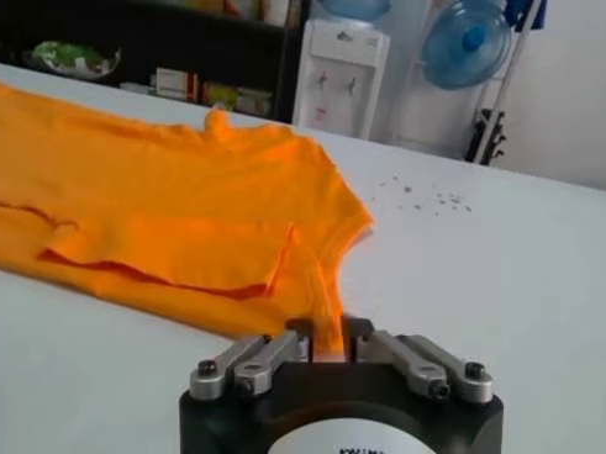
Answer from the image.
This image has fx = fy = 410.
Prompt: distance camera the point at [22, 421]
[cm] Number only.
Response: 18.0

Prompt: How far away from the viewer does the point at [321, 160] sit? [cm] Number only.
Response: 48.0

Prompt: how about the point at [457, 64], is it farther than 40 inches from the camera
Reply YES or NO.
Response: YES

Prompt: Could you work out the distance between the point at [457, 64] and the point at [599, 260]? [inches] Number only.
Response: 43.2

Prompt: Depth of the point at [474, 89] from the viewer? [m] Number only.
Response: 1.729

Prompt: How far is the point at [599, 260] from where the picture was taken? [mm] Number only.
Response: 389

